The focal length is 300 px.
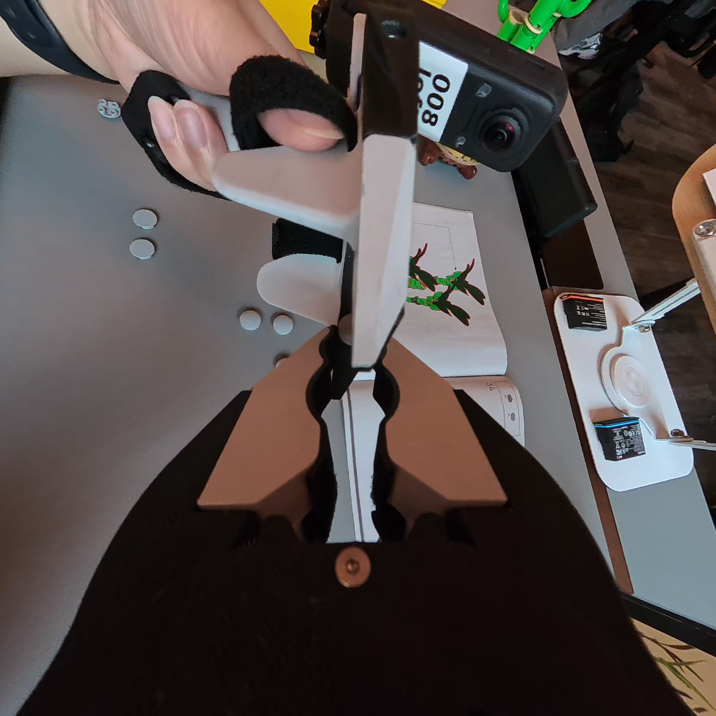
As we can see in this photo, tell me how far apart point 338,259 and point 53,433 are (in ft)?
0.68

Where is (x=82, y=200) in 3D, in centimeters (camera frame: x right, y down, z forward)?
(-20.7, -11.9, 22.6)

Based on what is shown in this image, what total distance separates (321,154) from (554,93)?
121 millimetres

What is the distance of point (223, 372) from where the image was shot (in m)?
0.23

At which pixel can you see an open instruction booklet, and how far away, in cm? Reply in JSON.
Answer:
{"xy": [457, 348], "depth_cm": 29.2}

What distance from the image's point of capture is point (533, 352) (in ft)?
1.09

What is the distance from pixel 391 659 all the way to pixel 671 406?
510mm

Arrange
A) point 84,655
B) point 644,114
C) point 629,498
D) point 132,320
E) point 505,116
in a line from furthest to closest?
point 644,114, point 629,498, point 132,320, point 505,116, point 84,655

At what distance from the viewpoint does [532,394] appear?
0.32 metres

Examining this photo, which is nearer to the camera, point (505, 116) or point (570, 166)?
point (505, 116)

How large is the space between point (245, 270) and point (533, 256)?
1.140 ft

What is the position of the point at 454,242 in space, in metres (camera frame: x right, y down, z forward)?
(0.107, -0.128, 0.334)

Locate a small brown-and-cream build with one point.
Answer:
(457, 159)

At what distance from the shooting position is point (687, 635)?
181mm

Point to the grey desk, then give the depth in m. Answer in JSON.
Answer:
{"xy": [97, 368], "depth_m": 0.203}

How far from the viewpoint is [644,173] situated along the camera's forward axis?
2007 mm

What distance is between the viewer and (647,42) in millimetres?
1526

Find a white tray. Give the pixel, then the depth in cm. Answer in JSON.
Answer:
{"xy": [659, 476], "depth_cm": 33.8}

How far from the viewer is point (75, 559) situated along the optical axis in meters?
0.18

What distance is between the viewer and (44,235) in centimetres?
21.3

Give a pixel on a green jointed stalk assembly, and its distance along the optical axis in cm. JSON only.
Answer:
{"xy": [530, 27], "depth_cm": 24.1}

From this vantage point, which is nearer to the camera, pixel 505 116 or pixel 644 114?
pixel 505 116
